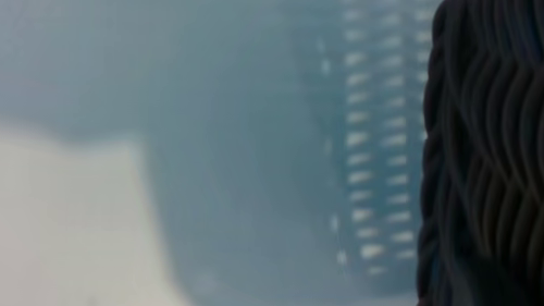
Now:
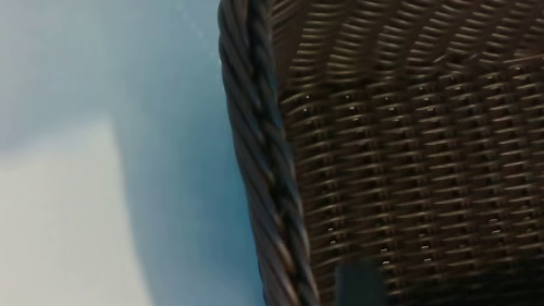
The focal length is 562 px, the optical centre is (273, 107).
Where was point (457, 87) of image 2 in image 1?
out of view
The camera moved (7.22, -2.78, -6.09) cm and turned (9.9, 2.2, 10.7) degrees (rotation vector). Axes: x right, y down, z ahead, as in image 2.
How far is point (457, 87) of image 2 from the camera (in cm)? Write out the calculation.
Same point in image 1: out of view, so can't triangulate
Depth: about 21.0 cm
